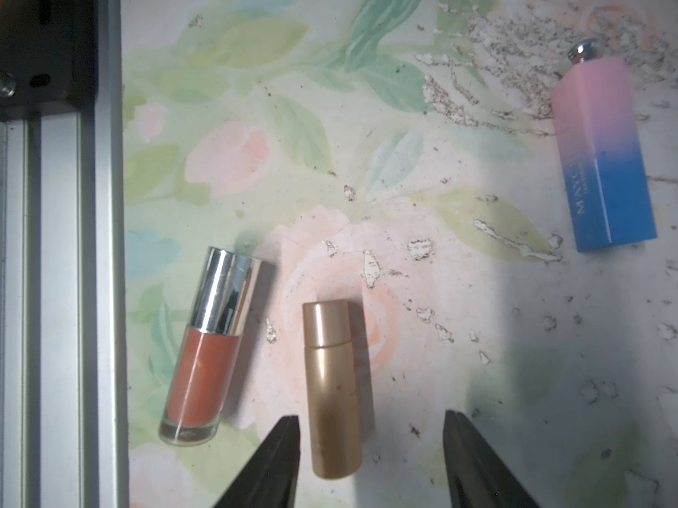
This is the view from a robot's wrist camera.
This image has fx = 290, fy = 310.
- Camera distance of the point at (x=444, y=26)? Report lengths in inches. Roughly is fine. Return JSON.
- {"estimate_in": 5}
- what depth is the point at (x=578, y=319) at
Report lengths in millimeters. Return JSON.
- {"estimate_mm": 115}
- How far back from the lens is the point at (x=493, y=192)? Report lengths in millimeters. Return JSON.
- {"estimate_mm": 125}
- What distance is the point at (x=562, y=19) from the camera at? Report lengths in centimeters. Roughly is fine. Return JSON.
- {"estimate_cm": 13}
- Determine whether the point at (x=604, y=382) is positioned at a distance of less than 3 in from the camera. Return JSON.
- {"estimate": false}
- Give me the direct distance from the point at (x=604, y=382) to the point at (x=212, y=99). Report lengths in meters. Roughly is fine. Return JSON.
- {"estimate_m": 0.22}
